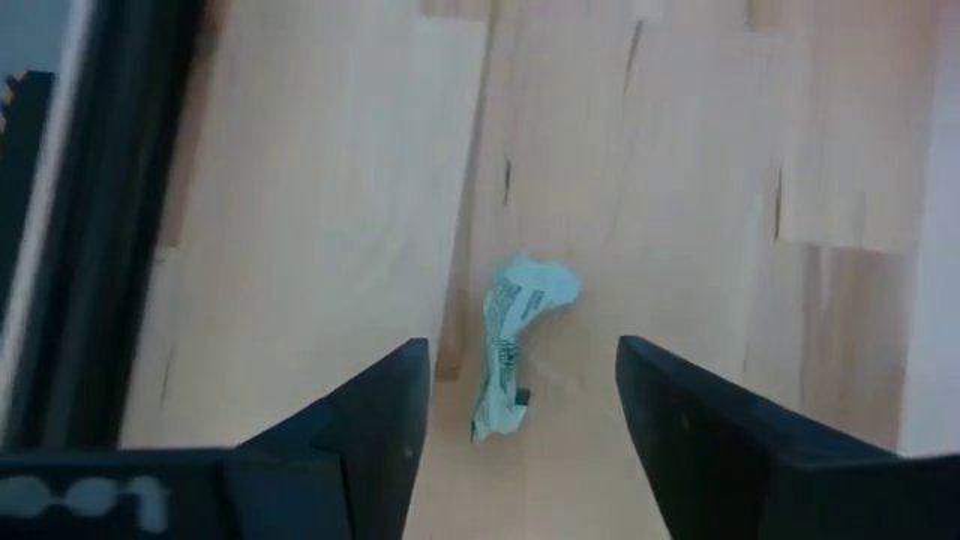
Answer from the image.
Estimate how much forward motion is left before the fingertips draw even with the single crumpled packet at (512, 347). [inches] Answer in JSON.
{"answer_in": 0.9}
